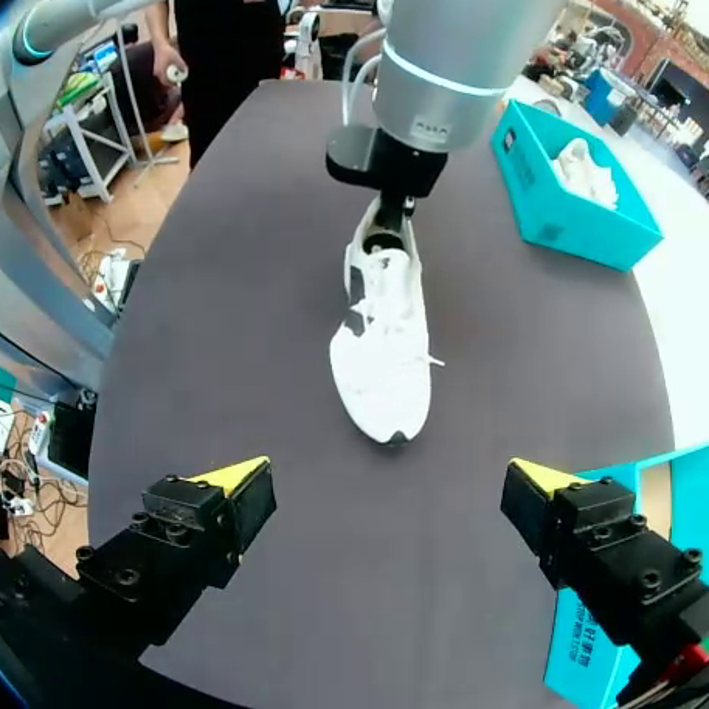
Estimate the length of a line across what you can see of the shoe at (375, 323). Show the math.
True size ≈ 10.0 cm
Endpoints: (336, 332), (424, 313)
Size in the image = √((424 − 336)² + (332 − 313)²) = 90 px
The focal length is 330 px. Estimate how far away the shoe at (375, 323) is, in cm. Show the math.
Depth = focal length × true size / size in the image = 330 × 10.0 / 90 = 36.7 cm
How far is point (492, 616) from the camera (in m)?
0.295
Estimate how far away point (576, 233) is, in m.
0.508
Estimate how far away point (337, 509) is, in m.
0.329
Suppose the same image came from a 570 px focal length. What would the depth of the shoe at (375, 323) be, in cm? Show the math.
Depth = focal length × true size / size in the image = 570 × 10.0 / 90 = 63.3 cm
